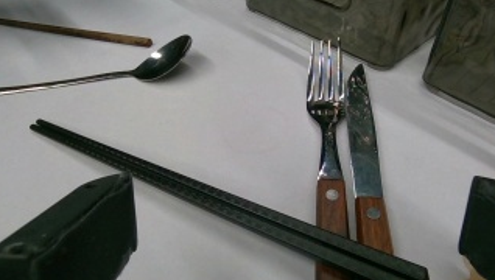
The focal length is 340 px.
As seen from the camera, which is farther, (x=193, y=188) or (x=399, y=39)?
(x=399, y=39)

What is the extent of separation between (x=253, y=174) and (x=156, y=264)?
6.4 centimetres

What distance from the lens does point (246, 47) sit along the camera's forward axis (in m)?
0.26

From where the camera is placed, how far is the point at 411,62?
0.738ft

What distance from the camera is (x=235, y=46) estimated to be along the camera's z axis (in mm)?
267

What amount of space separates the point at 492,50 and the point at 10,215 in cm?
26.0

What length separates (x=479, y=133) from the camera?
0.18 metres

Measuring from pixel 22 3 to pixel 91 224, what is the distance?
1.335 feet

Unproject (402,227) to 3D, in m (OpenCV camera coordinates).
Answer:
(0.069, 0.039, 0.145)

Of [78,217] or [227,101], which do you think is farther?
[227,101]

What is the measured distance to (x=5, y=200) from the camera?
18.7cm

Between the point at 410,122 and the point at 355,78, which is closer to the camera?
the point at 410,122

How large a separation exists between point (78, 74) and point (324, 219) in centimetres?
22.1

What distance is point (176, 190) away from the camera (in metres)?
0.17

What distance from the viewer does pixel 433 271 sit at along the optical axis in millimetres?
131

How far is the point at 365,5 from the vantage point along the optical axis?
0.21m

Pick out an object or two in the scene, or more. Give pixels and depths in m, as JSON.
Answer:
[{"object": "knife", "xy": [360, 128], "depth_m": 0.184}, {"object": "fork", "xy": [326, 105], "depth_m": 0.203}]

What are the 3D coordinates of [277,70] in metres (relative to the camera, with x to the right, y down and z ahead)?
(0.021, -0.048, 0.238)
